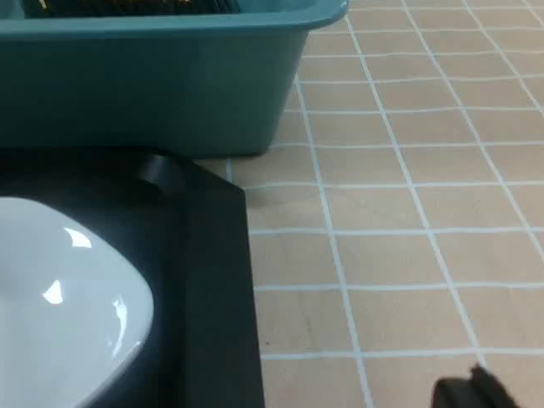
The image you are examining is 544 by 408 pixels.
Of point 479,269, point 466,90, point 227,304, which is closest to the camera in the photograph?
point 227,304

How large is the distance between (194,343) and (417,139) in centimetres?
24.3

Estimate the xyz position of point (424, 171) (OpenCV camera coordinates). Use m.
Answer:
(0.087, -0.019, 0.437)

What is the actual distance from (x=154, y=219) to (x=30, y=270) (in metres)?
0.078

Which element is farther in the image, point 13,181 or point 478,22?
point 478,22

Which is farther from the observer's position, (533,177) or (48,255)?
(533,177)

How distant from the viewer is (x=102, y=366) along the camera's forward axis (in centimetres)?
26.4

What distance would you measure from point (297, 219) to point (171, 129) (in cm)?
8.6

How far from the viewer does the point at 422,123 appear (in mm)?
482

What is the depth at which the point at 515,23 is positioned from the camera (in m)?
0.623

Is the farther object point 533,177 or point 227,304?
point 533,177

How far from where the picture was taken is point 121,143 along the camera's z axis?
16.45 inches

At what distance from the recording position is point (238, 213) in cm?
33.8

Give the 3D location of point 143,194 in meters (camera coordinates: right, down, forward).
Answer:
(-0.067, -0.005, 0.396)

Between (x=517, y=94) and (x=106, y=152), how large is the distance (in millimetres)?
281

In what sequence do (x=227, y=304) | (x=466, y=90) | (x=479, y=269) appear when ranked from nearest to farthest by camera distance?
(x=227, y=304)
(x=479, y=269)
(x=466, y=90)

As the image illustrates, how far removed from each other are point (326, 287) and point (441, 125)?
7.01 inches

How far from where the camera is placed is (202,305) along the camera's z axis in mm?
289

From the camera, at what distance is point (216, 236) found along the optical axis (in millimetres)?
324

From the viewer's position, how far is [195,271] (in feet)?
0.999

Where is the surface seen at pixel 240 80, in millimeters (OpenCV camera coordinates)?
(-16, -63, 390)

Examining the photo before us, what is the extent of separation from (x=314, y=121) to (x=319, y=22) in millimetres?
124

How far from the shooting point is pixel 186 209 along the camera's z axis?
0.342 m
